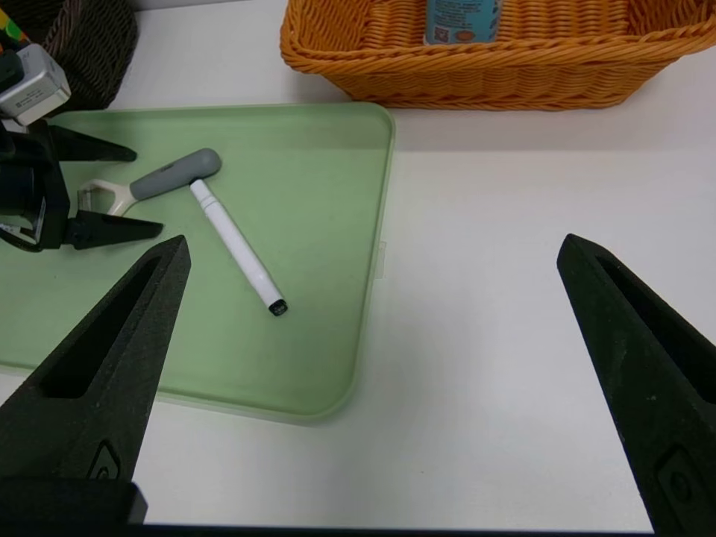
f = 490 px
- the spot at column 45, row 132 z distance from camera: 35.8 centimetres.
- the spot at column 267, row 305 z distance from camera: 35.9 centimetres.
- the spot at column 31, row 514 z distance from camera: 5.4 centimetres.
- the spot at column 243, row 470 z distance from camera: 32.0 centimetres.
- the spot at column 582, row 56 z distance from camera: 30.9 centimetres.
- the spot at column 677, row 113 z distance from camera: 37.6 centimetres.
